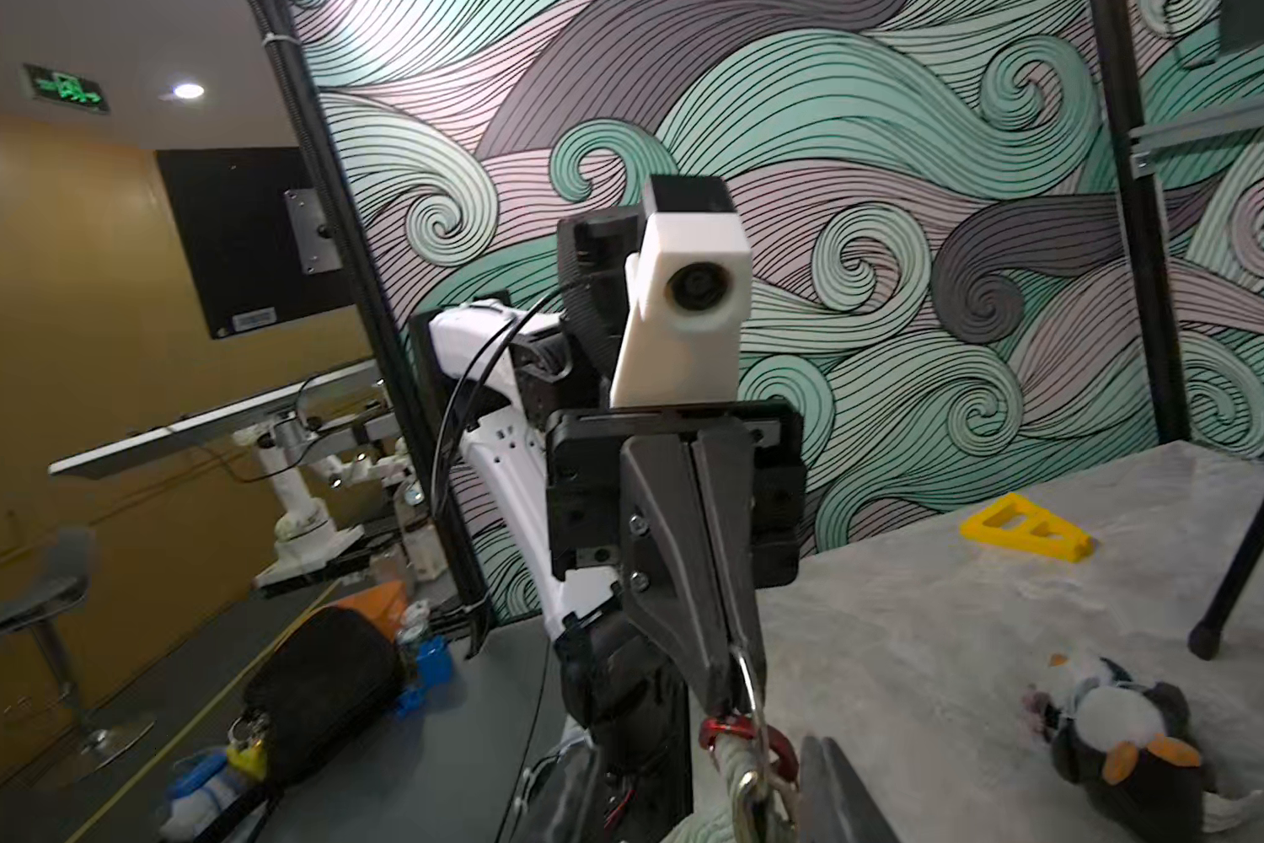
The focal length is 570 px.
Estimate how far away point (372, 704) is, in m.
0.657
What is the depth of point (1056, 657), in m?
0.482
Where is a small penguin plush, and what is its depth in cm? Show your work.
Pixel: (1113, 725)
Endpoints: (1083, 786), (1188, 707)
Size in the image = sqrt((1188 - 1083)^2 + (786 - 707)^2) = 131 px
Real size ≈ 8.9 cm
Distance from the camera = focal length * real size / size in the image = 570 * 8.9 / 131 = 38.7 cm
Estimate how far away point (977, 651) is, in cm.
51.1
